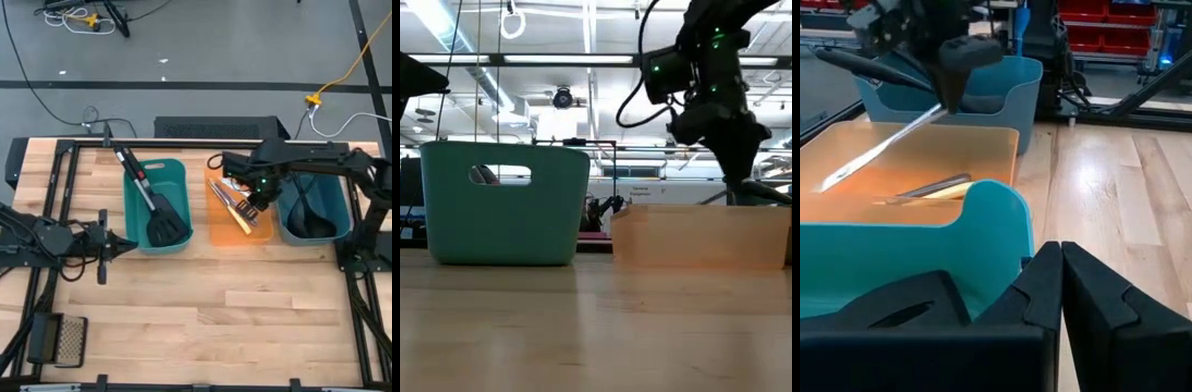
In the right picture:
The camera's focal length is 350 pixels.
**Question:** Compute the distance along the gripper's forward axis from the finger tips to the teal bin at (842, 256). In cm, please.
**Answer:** 15.7

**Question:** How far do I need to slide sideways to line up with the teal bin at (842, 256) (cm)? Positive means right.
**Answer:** -16.4

